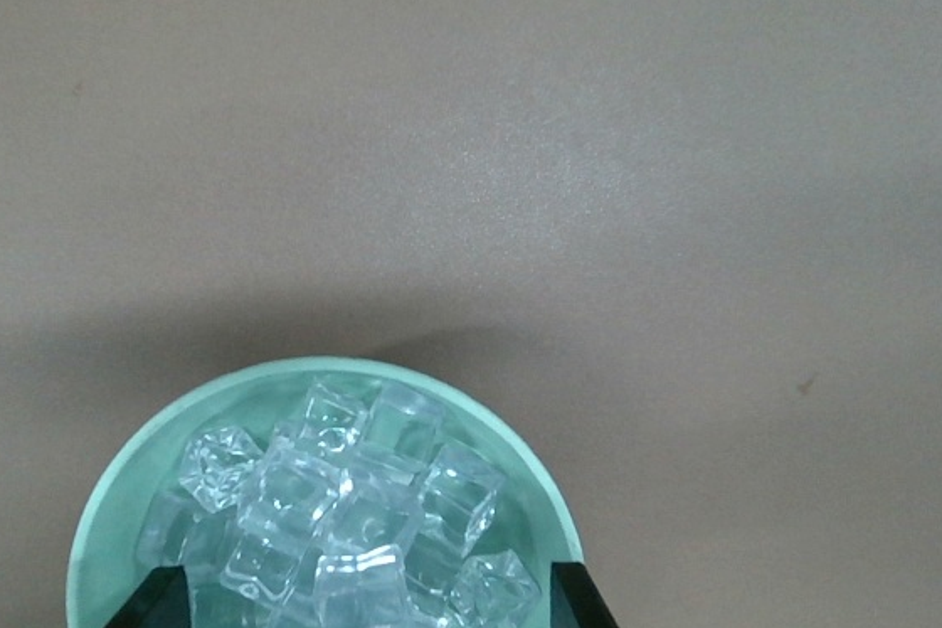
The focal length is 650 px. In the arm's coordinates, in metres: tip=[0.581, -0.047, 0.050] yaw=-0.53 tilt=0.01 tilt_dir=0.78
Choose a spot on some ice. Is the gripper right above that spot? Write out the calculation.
Ice: pixel (362, 596)
Where the gripper would land: (374, 536)
Error right in the picture ≈ -0.004 m
Error up in the picture ≈ -0.019 m
Picture right, in the arm's axes = (cos(yaw), sin(yaw)) = (cos(-0.53), sin(-0.53)) = (0.863, -0.506)
Picture up, in the arm's axes = (-sin(yaw), cos(yaw)) = (0.506, 0.863)
Move = error right · picture right + error up · picture up = -0.004 · (0.863, -0.506) + (-0.019) · (0.506, 0.863) = (-0.013, -0.014) m
New position = tip + move = (0.581, -0.047) + (-0.013, -0.014) = (0.568, -0.061) m
Length of the move = √((-0.013)² + (-0.014)²) = 0.019 m
Lined up (within 0.02 m)? 0.019 < 0.02, so yes
